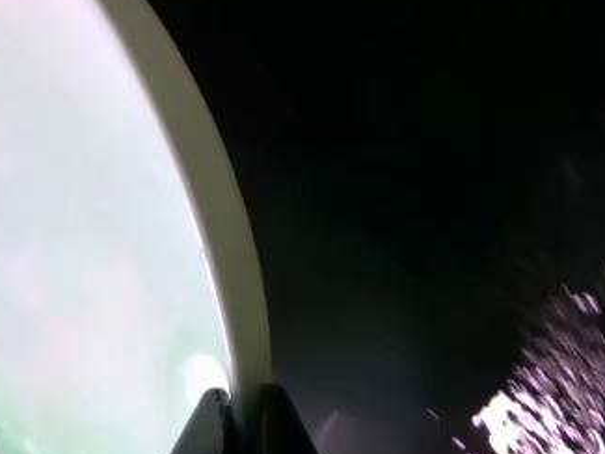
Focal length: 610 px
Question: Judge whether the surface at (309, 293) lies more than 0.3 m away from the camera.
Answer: no

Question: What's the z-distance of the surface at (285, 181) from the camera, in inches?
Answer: Looks like 7.9 in.

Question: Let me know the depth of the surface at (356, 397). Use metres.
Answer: Approximately 0.189 m.

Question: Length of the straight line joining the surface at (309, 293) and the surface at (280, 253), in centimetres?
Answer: Somewhere around 1.7 cm.

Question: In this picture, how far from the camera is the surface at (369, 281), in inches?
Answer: Approximately 7.2 in.

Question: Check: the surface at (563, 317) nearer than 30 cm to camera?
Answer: yes

